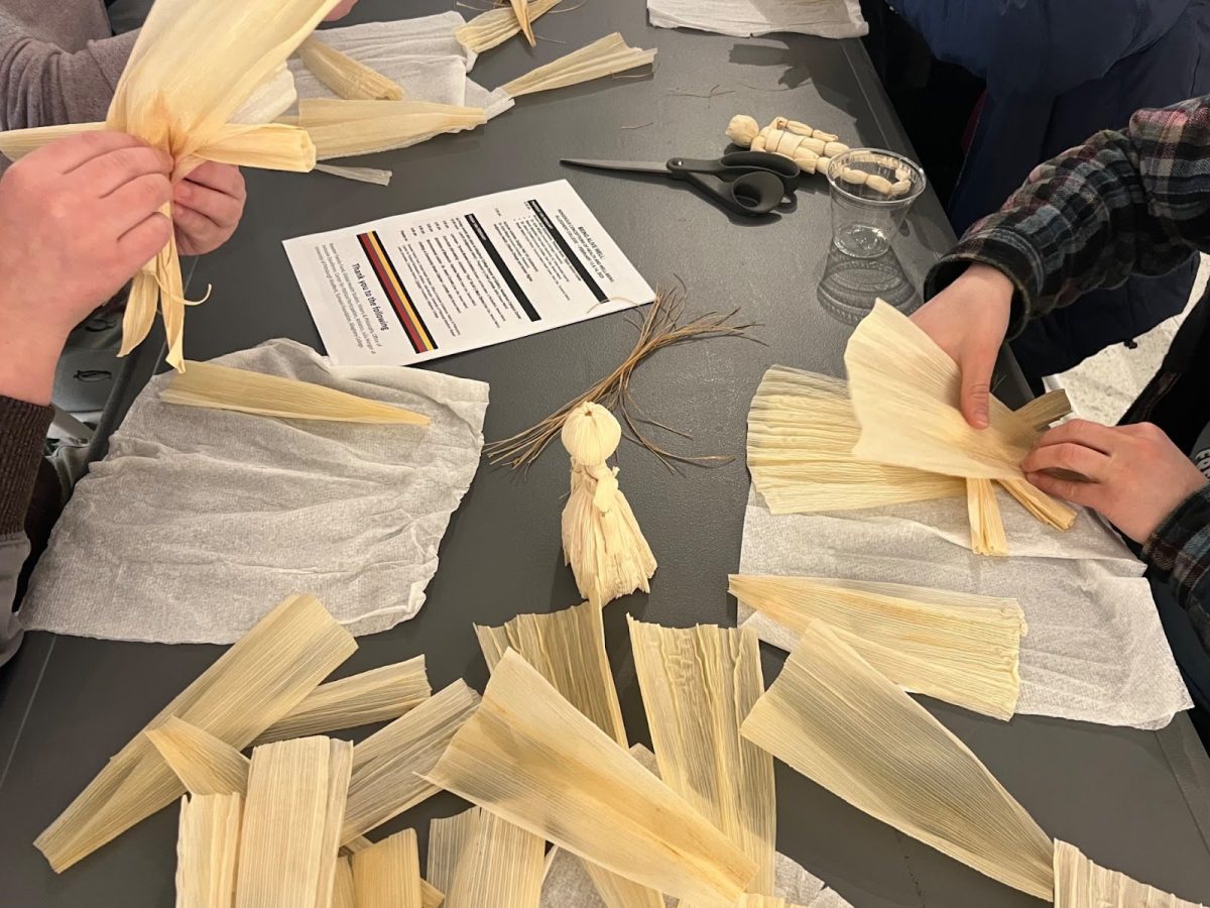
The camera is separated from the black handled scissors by 105 cm.
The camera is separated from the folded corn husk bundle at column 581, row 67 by 119 cm.
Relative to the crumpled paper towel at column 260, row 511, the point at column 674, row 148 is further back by 30 cm.
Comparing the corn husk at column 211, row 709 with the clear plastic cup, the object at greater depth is the clear plastic cup.
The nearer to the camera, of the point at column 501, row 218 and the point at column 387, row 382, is the point at column 387, row 382.
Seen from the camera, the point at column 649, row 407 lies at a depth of 87 cm.
